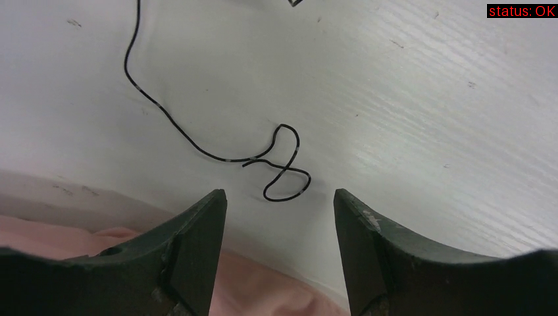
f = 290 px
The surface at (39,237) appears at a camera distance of 13 centimetres.
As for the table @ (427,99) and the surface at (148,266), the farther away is the table @ (427,99).
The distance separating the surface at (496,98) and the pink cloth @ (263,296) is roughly 16 centimetres.
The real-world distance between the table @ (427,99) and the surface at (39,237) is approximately 20 centimetres.
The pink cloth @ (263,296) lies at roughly 16 centimetres from the camera.
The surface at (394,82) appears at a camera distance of 14 centimetres.
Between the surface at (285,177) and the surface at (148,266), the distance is 10 centimetres.
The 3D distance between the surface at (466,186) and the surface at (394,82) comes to 7 centimetres.
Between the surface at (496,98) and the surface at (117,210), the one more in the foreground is the surface at (496,98).
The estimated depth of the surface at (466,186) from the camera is 16 centimetres.
